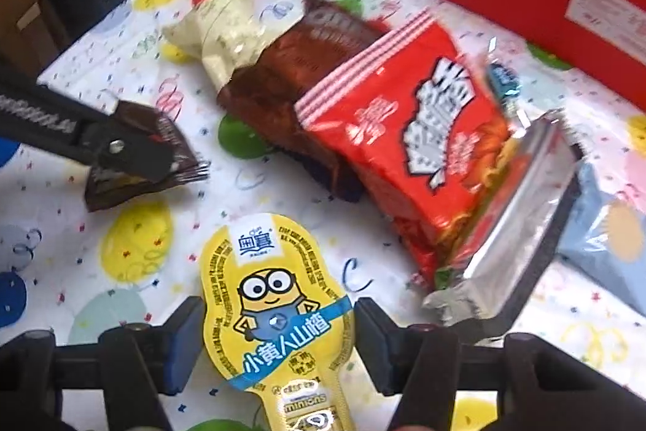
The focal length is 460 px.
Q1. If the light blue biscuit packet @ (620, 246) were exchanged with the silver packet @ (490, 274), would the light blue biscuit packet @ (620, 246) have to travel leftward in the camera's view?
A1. yes

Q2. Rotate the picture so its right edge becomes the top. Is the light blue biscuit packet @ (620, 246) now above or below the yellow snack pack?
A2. above

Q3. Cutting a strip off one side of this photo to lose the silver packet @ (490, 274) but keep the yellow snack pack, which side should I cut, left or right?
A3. right

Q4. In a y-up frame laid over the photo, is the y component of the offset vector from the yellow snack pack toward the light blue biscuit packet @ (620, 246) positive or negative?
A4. positive

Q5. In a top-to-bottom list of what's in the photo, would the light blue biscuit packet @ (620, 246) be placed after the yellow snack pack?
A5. no

